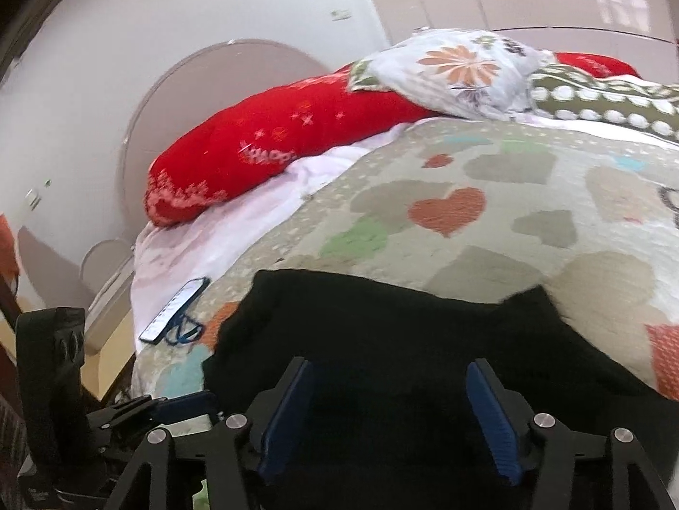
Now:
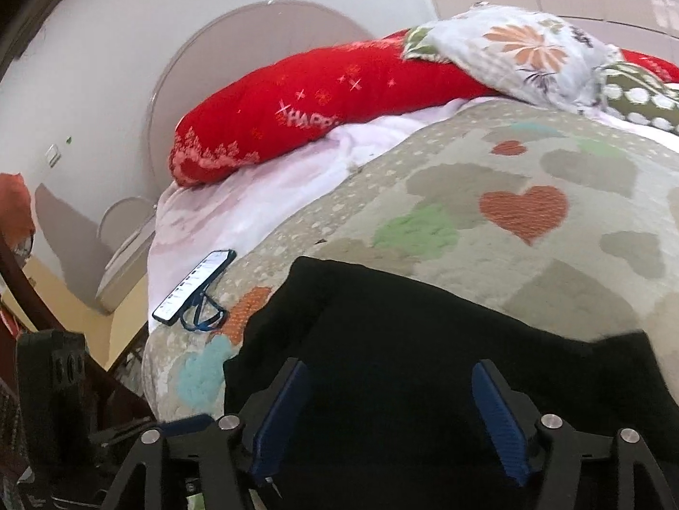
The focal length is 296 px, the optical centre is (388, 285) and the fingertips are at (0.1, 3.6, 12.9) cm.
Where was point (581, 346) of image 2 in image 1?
[488, 307]
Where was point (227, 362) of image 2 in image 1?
[205, 362]
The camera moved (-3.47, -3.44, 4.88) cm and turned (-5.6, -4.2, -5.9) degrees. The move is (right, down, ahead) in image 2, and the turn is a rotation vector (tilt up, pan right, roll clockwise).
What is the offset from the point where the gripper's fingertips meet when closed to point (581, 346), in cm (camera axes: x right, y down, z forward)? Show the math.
Same point in image 1: (488, 307)
Lens distortion: too large to triangulate
Depth ≈ 15.2 cm
Right of the camera ≈ 12.0 cm
Down from the camera ≈ 3.8 cm
From the fingertips = (right, down, depth) − fingertips = (12.0, 3.8, 15.2) − (0.1, 3.6, 12.9) = (11.9, 0.2, 2.3) cm
Between the fingers? no
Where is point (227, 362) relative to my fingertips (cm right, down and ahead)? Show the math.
Same point in image 1: (205, 362)
Lens distortion: large, but it has little effect on this depth
Corrected for the turn = (205, 362) rotated by (5.6, 4.2, 5.9) degrees = (231, 312)
Shift in y = 312 − 362 = -50 px
Pixels from centre = 312 − 285 = 27 px
Depth = (focal length × move down − pixels from centre × move ahead) ÷ shift = (296 × (-3.44) − 27 × 4.88) ÷ (-50) = (-1018.24 − 131.76) ÷ (-50) = -1150 ÷ (-50) = 23.0 cm
Right of the camera ≈ -14.4 cm
Down from the camera ≈ 6.9 cm
From the fingertips = (right, down, depth) − fingertips = (-14.4, 6.9, 23.0) − (0.1, 3.6, 12.9) = (-14.5, 3.3, 10.1) cm
Between the fingers? no
